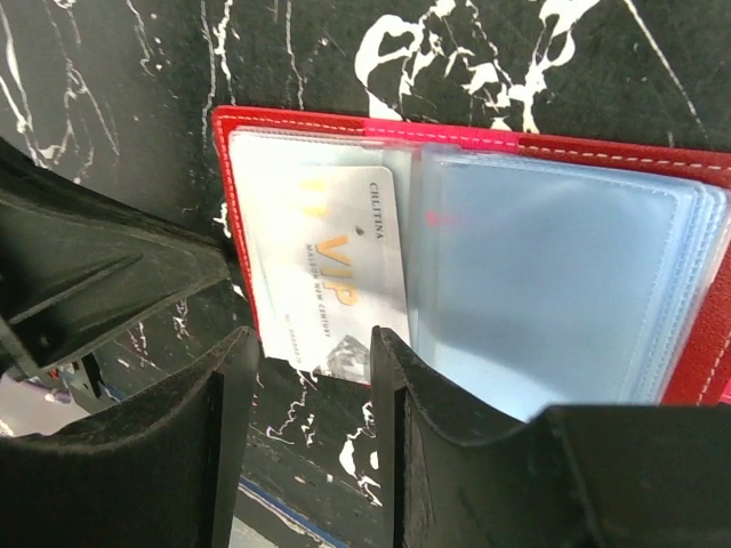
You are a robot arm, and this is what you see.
Can you tell if the spot at [25, 333] is closer to the camera than the spot at [106, 109]?
=> yes
What's the distance from my viewpoint to the spot at [480, 265]?
=> approximately 5.6 in
Which is at a greater distance from the camera, the spot at [292, 191] or the spot at [624, 352]?
=> the spot at [292, 191]
How far away from the viewer does the spot at [519, 29] sit?
=> approximately 4.5 in
So how far away from us is the spot at [383, 151] in this picture?
=> approximately 5.5 in
